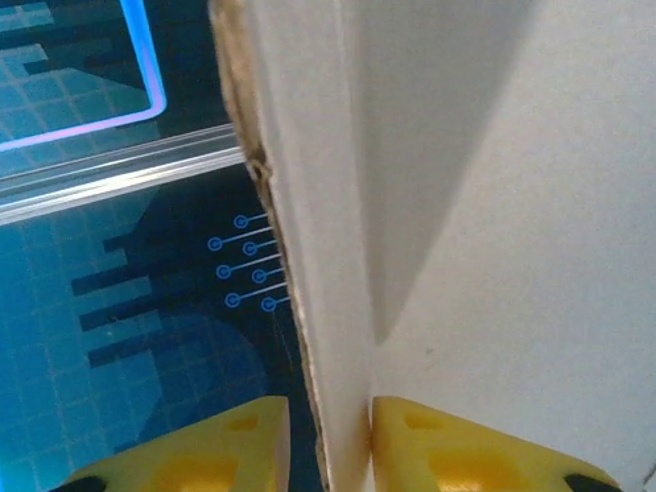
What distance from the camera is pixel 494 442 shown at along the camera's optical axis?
73 mm

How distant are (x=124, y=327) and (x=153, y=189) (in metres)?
0.174

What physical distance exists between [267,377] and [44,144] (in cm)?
35.9

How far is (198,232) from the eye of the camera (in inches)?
25.12

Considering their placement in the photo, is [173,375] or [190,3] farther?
[173,375]

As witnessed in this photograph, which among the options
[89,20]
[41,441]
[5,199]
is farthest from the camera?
[5,199]

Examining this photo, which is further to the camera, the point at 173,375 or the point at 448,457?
the point at 173,375

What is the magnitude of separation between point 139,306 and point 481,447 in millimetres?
582

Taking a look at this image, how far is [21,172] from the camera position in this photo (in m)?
0.585

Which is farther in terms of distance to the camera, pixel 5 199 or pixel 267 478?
pixel 5 199

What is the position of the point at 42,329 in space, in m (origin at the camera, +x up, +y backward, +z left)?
(-0.093, -0.576, 0.320)

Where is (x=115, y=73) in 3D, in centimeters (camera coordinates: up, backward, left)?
(16.6, -48.7, 20.4)

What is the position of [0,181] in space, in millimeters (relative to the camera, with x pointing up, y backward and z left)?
(74, -580, 374)

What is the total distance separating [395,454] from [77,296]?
60.2 centimetres

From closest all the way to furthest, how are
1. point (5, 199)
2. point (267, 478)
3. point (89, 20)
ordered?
point (267, 478)
point (89, 20)
point (5, 199)

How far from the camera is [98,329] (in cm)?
58.6

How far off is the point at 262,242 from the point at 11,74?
0.319 meters

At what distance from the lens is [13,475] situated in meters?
0.532

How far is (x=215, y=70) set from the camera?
535mm

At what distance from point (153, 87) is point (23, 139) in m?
0.148

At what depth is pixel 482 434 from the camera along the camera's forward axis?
75mm

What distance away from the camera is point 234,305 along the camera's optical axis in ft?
2.033

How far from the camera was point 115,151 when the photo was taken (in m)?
0.610
